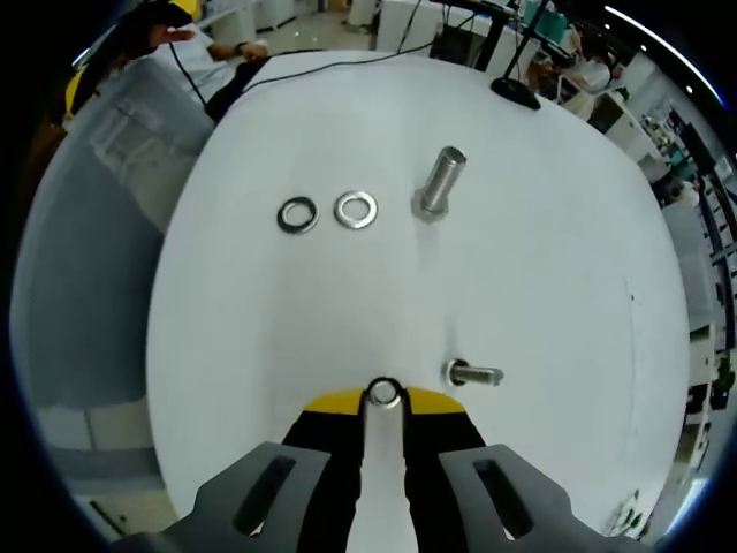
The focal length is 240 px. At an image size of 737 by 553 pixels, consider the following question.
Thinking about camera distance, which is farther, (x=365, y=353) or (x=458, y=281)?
(x=458, y=281)

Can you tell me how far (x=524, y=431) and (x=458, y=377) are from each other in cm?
9.8

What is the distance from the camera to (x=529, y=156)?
247mm

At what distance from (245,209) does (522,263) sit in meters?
0.251

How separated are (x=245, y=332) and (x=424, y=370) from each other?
0.130 meters

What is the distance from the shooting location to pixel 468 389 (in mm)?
159

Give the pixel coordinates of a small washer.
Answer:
(382, 395)

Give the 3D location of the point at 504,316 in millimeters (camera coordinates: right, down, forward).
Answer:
(104, 28, 178)

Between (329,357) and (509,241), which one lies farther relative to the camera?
(509,241)

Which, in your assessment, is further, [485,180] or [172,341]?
[485,180]

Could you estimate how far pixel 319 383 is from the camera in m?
0.152

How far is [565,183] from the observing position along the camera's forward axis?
24.3 centimetres

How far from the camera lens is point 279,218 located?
0.599 feet

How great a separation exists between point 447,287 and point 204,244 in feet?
0.676

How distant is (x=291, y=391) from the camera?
148mm

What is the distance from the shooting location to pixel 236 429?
134 mm

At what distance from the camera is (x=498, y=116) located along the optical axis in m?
0.267

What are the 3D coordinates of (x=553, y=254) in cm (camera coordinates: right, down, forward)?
(18.1, -2.8, 20.3)
